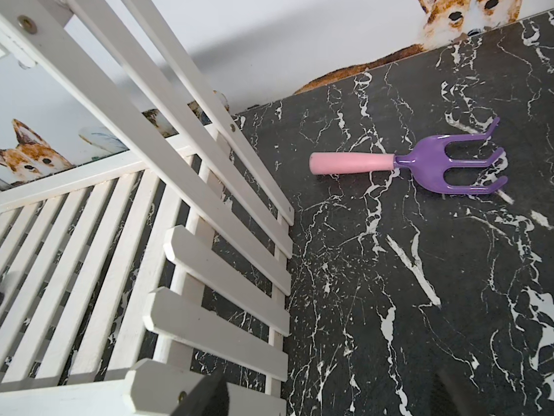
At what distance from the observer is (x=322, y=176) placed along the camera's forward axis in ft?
1.349

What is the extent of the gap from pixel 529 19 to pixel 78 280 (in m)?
0.572

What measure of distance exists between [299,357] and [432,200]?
0.194 meters

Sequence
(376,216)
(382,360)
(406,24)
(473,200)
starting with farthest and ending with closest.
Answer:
(406,24)
(376,216)
(473,200)
(382,360)

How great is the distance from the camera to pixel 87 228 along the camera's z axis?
1.125 feet

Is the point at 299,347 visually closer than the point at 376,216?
Yes

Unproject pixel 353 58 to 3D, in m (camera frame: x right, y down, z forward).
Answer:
(0.121, -0.217, 0.500)

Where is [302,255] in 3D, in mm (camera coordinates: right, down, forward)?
(30, 48, 364)

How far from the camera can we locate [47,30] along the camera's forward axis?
159 millimetres

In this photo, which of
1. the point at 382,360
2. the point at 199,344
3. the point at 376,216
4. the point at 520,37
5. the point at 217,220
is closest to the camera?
the point at 199,344

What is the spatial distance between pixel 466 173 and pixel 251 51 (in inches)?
14.21

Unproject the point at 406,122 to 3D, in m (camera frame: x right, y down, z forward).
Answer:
(0.162, -0.100, 0.392)

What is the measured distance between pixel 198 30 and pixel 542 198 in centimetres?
48.6

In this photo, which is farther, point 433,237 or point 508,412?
point 433,237

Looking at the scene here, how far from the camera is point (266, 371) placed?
275 mm

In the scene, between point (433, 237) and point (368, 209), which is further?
point (368, 209)

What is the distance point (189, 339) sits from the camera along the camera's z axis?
20.2 centimetres

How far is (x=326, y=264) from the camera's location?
0.345m

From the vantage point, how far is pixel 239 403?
236 mm

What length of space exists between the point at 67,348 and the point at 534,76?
508 mm

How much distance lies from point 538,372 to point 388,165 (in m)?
0.220

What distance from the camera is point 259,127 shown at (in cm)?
52.0

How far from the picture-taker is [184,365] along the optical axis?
20.3 cm
